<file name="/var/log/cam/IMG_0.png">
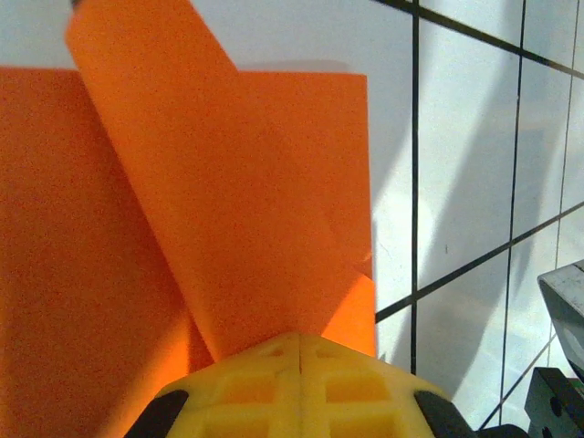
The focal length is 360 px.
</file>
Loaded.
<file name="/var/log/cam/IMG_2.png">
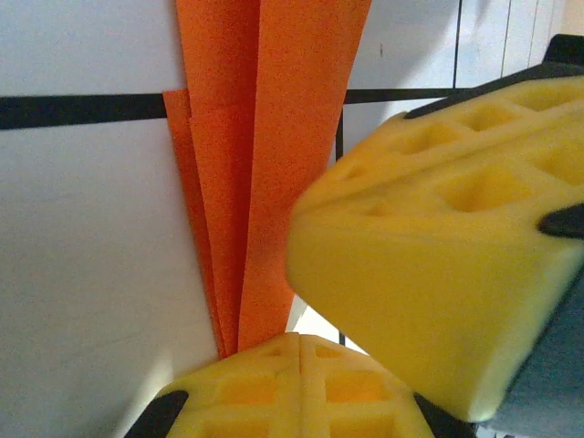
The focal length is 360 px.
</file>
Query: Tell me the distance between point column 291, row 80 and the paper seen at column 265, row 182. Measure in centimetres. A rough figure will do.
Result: 2 centimetres
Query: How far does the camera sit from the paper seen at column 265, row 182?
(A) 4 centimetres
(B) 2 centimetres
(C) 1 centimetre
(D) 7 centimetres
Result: D
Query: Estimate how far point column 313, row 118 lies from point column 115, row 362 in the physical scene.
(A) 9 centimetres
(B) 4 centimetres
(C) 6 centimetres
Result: C
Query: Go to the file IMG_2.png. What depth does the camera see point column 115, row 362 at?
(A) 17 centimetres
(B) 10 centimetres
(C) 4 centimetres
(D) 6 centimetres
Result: D
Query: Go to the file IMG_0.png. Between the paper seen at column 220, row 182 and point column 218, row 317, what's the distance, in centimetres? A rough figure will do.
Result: 3 centimetres
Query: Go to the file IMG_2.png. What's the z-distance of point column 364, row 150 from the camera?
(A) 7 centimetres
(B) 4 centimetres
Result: A
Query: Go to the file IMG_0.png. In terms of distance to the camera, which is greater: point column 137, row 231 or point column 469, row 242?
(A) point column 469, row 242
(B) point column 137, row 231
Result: A
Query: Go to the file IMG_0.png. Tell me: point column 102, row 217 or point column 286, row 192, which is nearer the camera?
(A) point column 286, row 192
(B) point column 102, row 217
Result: B
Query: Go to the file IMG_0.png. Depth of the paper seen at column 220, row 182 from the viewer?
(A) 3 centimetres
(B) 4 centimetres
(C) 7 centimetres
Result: C
